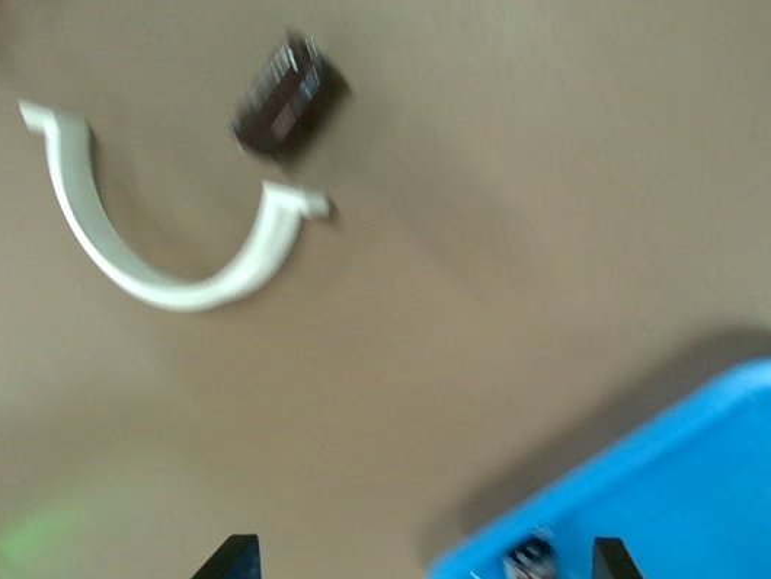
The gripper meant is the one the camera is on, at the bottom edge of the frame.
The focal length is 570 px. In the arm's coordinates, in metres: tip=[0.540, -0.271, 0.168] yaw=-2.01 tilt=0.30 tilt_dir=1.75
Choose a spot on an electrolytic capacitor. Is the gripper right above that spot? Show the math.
Electrolytic capacitor: at (288, 96)
Spot straight below the gripper: (516, 385)
Error right in the picture ~ -0.118 m
Error up in the picture ~ 0.159 m
Picture right, in the arm's axes = (cos(yaw), sin(yaw)) = (cos(-2.01), sin(-2.01)) = (-0.425, -0.905)
Picture up, in the arm's axes = (-sin(yaw), cos(yaw)) = (0.905, -0.425)
Move = error right * picture right + error up * picture up = -0.118 * (-0.425, -0.905) + 0.159 * (0.905, -0.425) = (0.194, 0.039) m
New position = tip + move = (0.540, -0.271) + (0.194, 0.039) = (0.734, -0.232) m
Length of the move = sqrt(0.194**2 + 0.039**2) = 0.198 m
Lined up (within 0.02 m)? 0.198 >= 0.02, so no
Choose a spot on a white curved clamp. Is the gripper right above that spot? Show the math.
White curved clamp: at (178, 294)
Spot straight below the gripper: (516, 385)
Error right in the picture ~ -0.205 m
Error up in the picture ~ 0.053 m
Picture right, in the arm's axes = (cos(yaw), sin(yaw)) = (cos(-2.01), sin(-2.01)) = (-0.425, -0.905)
Picture up, in the arm's axes = (-sin(yaw), cos(yaw)) = (0.905, -0.425)
Move = error right * picture right + error up * picture up = -0.205 * (-0.425, -0.905) + 0.053 * (0.905, -0.425) = (0.135, 0.163) m
New position = tip + move = (0.540, -0.271) + (0.135, 0.163) = (0.675, -0.108) m
Length of the move = sqrt(0.135**2 + 0.163**2) = 0.212 m
Lined up (within 0.02 m)? 0.212 >= 0.02, so no
